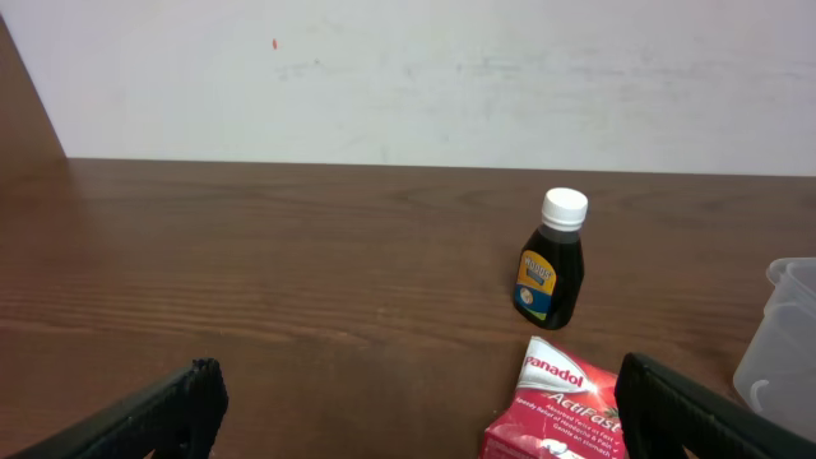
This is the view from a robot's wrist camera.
1. The white cap: left or right of the hand?
right
